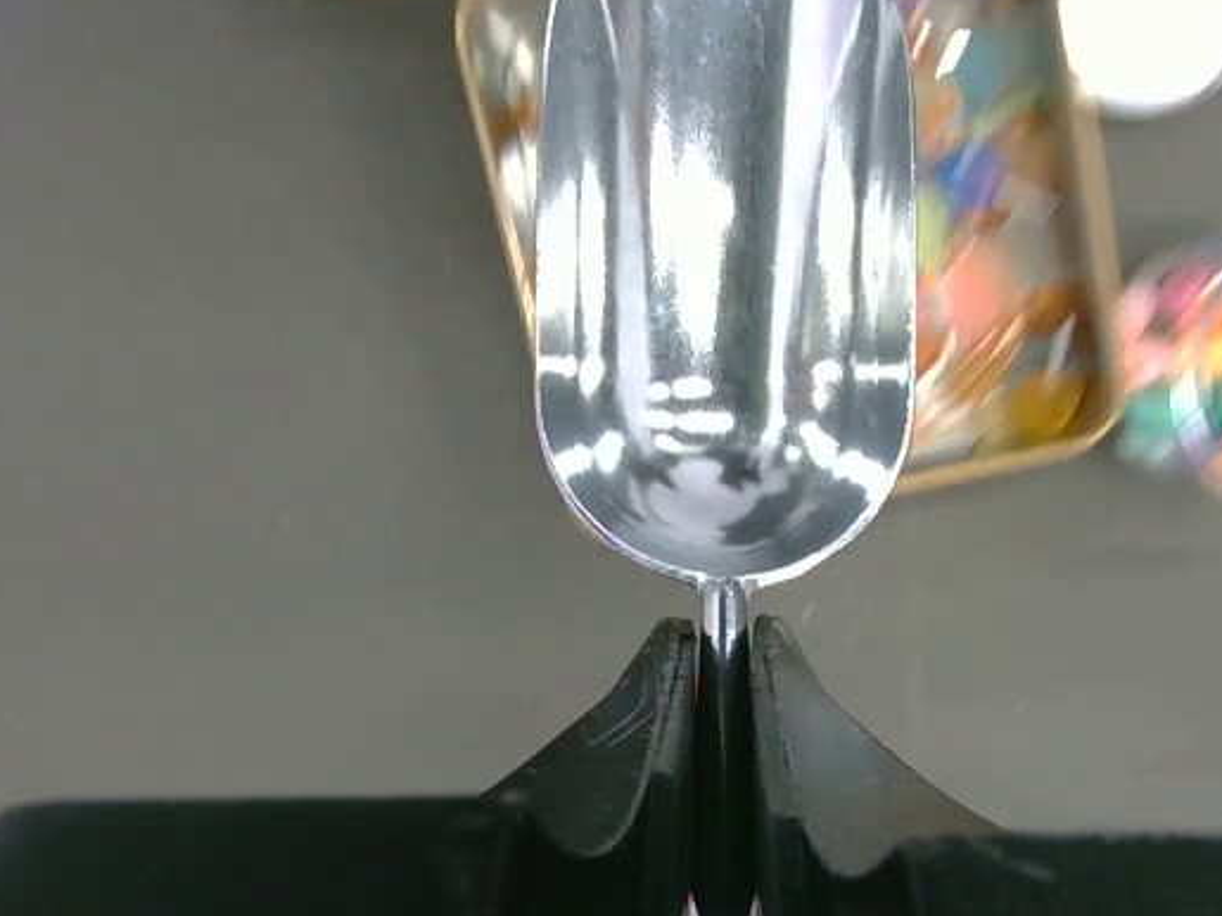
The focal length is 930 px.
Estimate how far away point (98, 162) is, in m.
0.352
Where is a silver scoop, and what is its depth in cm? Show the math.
Location: (724, 200)
Edge pixels: (570, 505), (879, 505)
Span in the image = 879 - 570 = 309 px
Physical span ≈ 4.8 cm
Distance = focal length · physical span / span in the image = 930 · 4.8 / 309 = 14.4 cm
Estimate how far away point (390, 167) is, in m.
0.346
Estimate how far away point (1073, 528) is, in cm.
35.4
